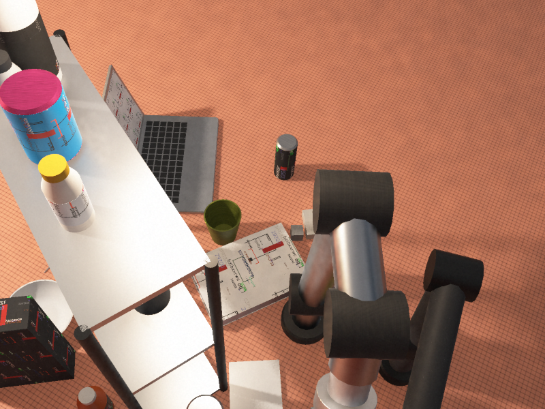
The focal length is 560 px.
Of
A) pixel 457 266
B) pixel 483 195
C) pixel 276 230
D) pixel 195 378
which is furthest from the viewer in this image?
pixel 483 195

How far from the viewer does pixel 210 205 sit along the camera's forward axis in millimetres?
1312

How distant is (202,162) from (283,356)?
55.1cm

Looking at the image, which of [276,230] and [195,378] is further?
[276,230]

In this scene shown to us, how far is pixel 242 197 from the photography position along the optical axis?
1.435 meters

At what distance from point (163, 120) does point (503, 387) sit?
107.0 centimetres

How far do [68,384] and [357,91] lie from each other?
1095mm

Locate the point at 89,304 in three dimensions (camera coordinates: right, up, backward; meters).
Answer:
(-0.209, -0.114, -0.639)

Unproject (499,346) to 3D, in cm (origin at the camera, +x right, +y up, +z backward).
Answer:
(51.0, -31.9, -125.5)

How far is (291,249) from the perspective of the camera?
4.340 ft

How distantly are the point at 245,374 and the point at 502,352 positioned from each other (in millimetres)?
575

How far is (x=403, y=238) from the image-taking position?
1.392 m

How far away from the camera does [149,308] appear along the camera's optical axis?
91.5 centimetres

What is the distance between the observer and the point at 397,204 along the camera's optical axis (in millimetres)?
1445

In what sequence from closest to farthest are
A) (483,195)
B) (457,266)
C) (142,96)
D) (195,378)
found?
(457,266) → (195,378) → (483,195) → (142,96)

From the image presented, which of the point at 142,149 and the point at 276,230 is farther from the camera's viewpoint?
the point at 142,149

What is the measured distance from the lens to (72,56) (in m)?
0.848

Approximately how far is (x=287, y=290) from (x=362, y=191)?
0.630m

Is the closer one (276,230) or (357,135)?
(276,230)

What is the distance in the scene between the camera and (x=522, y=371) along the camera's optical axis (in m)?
1.227

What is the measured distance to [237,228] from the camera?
51.30 inches

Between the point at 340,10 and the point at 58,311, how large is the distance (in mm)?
1276

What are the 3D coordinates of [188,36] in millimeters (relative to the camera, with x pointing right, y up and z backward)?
(-263, 524, -1744)
